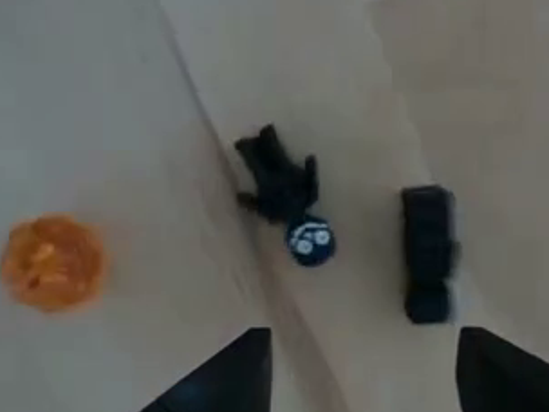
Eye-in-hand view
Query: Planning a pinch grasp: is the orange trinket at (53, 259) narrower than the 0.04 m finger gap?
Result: yes
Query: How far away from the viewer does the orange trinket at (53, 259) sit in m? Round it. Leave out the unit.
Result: 0.14
